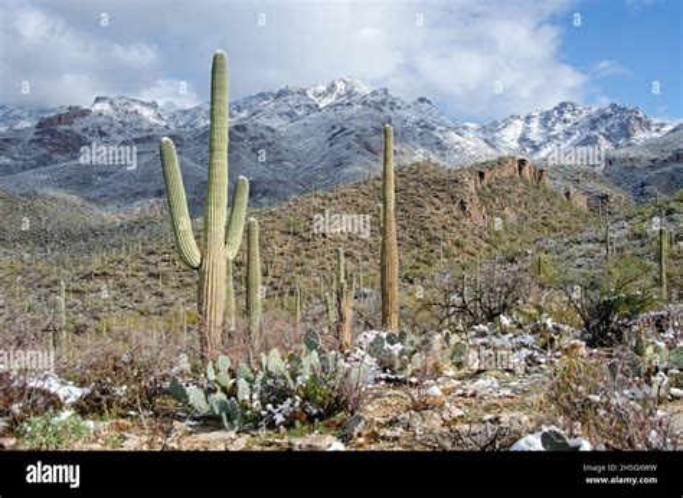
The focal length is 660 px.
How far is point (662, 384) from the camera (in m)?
3.93
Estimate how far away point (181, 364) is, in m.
5.28
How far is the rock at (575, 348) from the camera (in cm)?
575.4
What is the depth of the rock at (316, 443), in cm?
334.0
